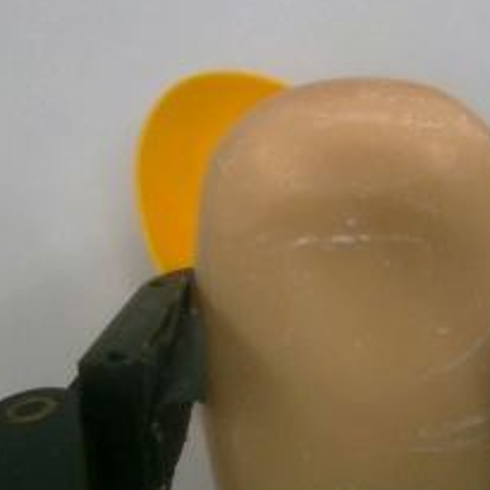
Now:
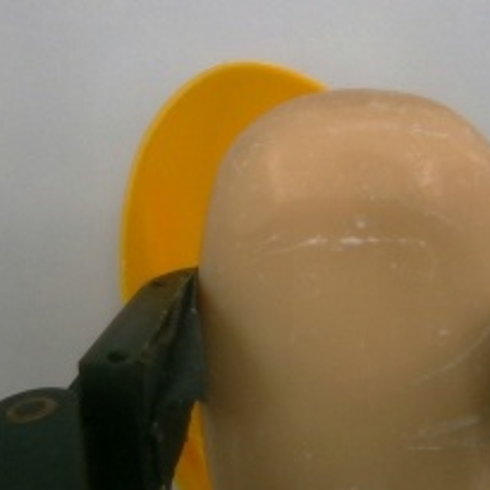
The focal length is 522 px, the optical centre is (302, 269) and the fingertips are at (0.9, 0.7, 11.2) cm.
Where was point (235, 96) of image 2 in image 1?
[214, 104]
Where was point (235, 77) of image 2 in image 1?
[212, 85]
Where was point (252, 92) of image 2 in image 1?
[231, 98]
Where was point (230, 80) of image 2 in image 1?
[207, 87]
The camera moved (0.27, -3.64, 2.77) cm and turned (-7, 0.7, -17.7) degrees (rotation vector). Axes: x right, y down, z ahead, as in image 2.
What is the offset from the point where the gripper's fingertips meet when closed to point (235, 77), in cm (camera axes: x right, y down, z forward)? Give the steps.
In image 1: (212, 85)
Lens distortion: small
With the camera's turn undone = (212, 85) rotated by (7, -0.7, 17.7) degrees = (274, -11)
Disparity in y = -11 - 77 = -88 px
Pixels from centre = -11 - 269 = -280 px
Depth = (focal length * move down - pixels from centre * move ahead) / disparity = (522 * (-3.64) - (-280) * 2.77) / (-88) = (-1900.08 - (-775.6)) / (-88) = -1124.48 / (-88) = 12.8 cm
Right of the camera = (x - centre x) * depth / focal length = (235 - 302) * 12.8 / 522 = -1.6 cm
Down from the camera = (y - centre y) * depth / focal length = (77 - 269) * 12.8 / 522 = -4.7 cm
Offset = (right, down, depth) - fingertips = (-1.6, -4.7, 12.8) - (0.9, 0.7, 11.2) = (-2.5, -5.4, 1.6) cm
If I closed now, would that point be between the fingertips? no
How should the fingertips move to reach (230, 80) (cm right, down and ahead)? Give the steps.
In image 1: (207, 87)
Lens distortion: small
With the camera's turn undone = (207, 87) rotated by (7, -0.7, 17.7) degrees = (269, -11)
Disparity in y = -11 - 80 = -91 px
Pixels from centre = -11 - 269 = -280 px
Depth = (focal length * move down - pixels from centre * move ahead) / disparity = (522 * (-3.64) - (-280) * 2.77) / (-91) = (-1900.08 - (-775.6)) / (-91) = -1124.48 / (-91) = 12.4 cm
Right of the camera = (x - centre x) * depth / focal length = (230 - 302) * 12.4 / 522 = -1.7 cm
Down from the camera = (y - centre y) * depth / focal length = (80 - 269) * 12.4 / 522 = -4.5 cm
Offset = (right, down, depth) - fingertips = (-1.7, -4.5, 12.4) - (0.9, 0.7, 11.2) = (-2.6, -5.2, 1.2) cm
If I closed now, would that point be between the fingertips? no
